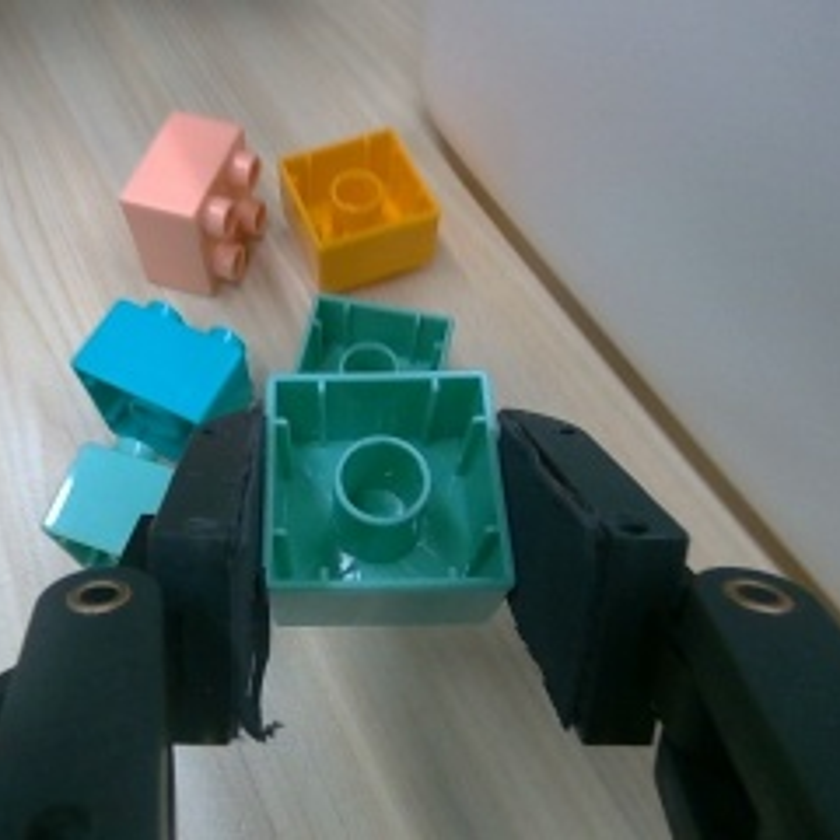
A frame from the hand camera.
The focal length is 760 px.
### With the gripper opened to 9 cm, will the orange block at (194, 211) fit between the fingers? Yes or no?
yes

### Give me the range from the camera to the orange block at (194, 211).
about 175 mm

